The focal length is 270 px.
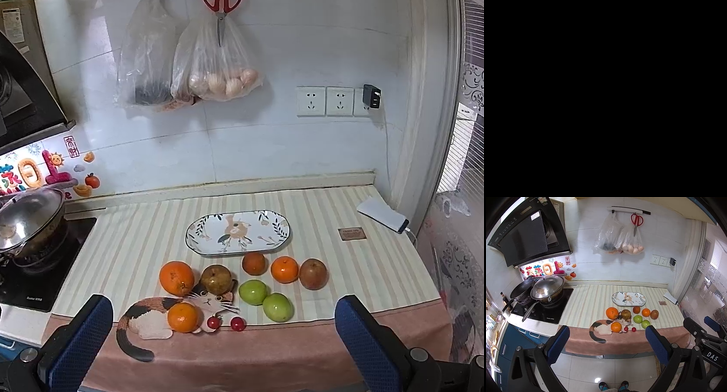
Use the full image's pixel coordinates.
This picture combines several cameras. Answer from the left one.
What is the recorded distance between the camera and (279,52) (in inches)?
25.08

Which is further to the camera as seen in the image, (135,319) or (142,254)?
(142,254)

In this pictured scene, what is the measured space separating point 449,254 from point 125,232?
100.0 cm

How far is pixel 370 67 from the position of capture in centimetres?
64.9

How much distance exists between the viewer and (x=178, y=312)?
0.484 meters

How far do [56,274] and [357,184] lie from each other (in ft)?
3.329

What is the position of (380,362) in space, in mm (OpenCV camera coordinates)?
(48, 54, 69)

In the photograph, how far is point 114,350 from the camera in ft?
1.471

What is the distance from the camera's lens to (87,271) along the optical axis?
64.4 centimetres

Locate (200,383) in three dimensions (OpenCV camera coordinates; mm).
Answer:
(-82, 397, 464)

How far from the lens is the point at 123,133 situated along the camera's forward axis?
75.4 cm

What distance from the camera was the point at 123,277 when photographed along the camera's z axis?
62.1cm

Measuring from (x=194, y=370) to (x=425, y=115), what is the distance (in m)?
0.840

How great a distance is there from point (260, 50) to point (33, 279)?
3.070 feet

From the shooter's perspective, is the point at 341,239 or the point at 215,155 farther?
the point at 215,155

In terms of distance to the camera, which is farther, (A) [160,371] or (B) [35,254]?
(B) [35,254]

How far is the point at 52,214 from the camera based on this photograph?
62.9cm

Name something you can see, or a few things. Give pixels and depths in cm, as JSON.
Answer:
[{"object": "red-brown apple", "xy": [313, 274], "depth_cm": 53.3}, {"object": "oval patterned plate", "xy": [237, 232], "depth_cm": 72.4}, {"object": "mandarin", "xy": [285, 270], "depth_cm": 56.4}, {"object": "striped cloth", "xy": [147, 238], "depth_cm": 74.0}, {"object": "small reddish-orange fruit", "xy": [254, 263], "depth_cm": 58.9}, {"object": "brown pear", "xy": [215, 279], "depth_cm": 54.2}]
